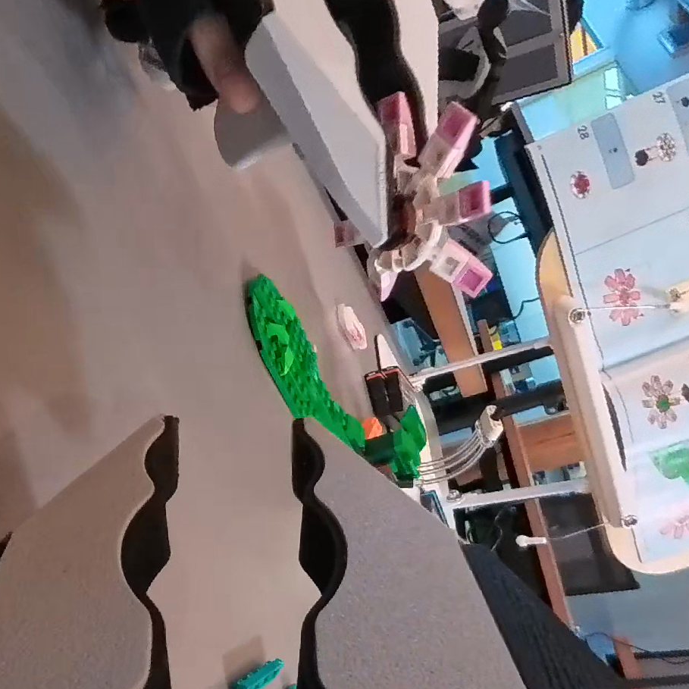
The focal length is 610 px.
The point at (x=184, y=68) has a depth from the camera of 20.7 cm.
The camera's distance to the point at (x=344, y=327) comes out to 50.3 cm.
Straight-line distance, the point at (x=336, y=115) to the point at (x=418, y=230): 3.8 cm.
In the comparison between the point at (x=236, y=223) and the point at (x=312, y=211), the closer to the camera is the point at (x=236, y=223).
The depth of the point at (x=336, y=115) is 18.3 cm.
